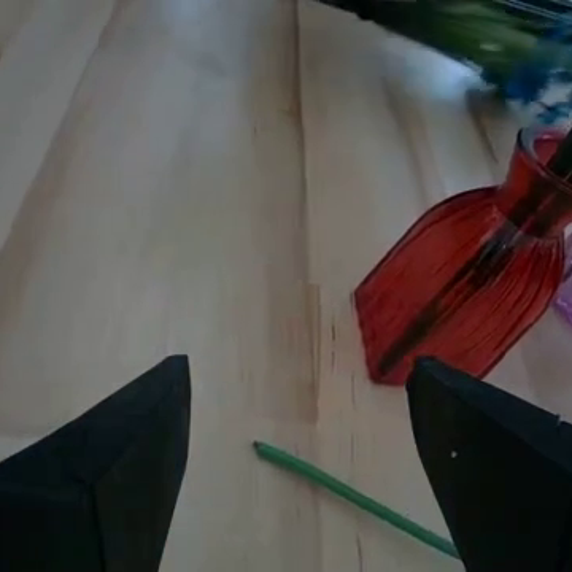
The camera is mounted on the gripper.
Query: Determine whether the green stem at <355, 498> is within 200 mm of the end-effector fingertips. (yes/no)
Result: Yes.
